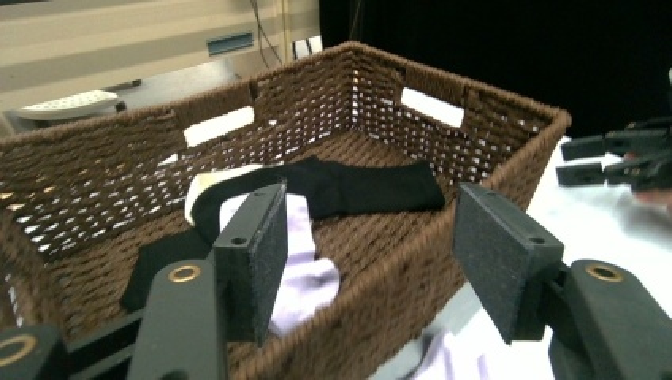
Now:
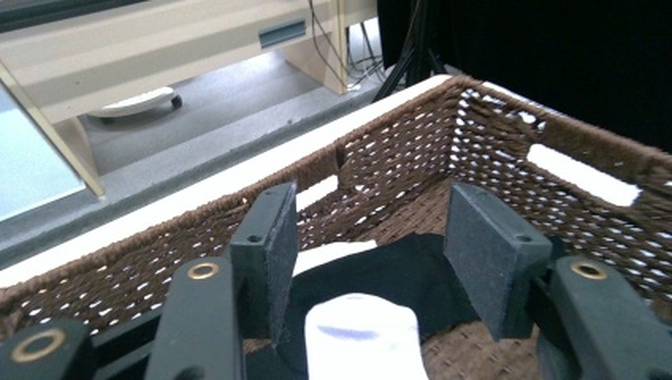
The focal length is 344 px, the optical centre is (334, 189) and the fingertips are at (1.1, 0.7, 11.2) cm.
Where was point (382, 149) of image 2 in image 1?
[290, 92]
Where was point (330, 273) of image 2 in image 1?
[244, 180]
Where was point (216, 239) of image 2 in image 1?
[148, 143]
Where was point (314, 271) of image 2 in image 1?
[231, 180]
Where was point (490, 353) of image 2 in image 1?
[365, 233]
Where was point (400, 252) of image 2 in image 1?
[301, 167]
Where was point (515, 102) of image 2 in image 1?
[388, 57]
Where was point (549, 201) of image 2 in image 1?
[418, 134]
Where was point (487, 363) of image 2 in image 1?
[362, 239]
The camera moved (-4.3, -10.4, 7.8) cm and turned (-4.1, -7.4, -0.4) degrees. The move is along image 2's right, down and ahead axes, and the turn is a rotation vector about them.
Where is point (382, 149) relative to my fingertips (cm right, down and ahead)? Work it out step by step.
Match in image 1: (290, 92)
Lens distortion: small
Corrected for the turn = (290, 92) rotated by (4.1, 7.4, 0.4) degrees = (335, 66)
Shift in y = 66 - 149 = -83 px
Pixels from centre = 66 - 189 = -123 px
Depth = (focal length * move down - pixels from centre * move ahead) / shift = (344 * (-10.4) - (-123) * 7.8) / (-83) = (-3577.6 - (-959.4)) / (-83) = -2618.2 / (-83) = 31.5 cm
Right of the camera = (x - centre x) * depth / focal length = (382 - 334) * 31.5 / 344 = 4.4 cm
Down from the camera = (y - centre y) * depth / focal length = (149 - 189) * 31.5 / 344 = -3.7 cm
Offset = (right, down, depth) - fingertips = (4.4, -3.7, 31.5) - (1.1, 0.7, 11.2) = (3.3, -4.4, 20.3) cm
If I closed now, would that point be between the fingertips? no
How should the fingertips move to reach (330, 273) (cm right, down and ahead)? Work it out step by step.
Match in image 1: (244, 180)
Lens distortion: small
Corrected for the turn = (244, 180) rotated by (4.1, 7.4, 0.4) degrees = (290, 155)
Shift in y = 155 - 273 = -118 px
Pixels from centre = 155 - 189 = -34 px
Depth = (focal length * move down - pixels from centre * move ahead) / shift = (344 * (-10.4) - (-34) * 7.8) / (-118) = (-3577.6 - (-265.2)) / (-118) = -3312.4 / (-118) = 28.1 cm
Right of the camera = (x - centre x) * depth / focal length = (330 - 334) * 28.1 / 344 = -0.3 cm
Down from the camera = (y - centre y) * depth / focal length = (273 - 189) * 28.1 / 344 = 6.9 cm
Offset = (right, down, depth) - fingertips = (-0.3, 6.9, 28.1) - (1.1, 0.7, 11.2) = (-1.4, 6.2, 16.9) cm
If I closed now, would that point be between the fingertips? no
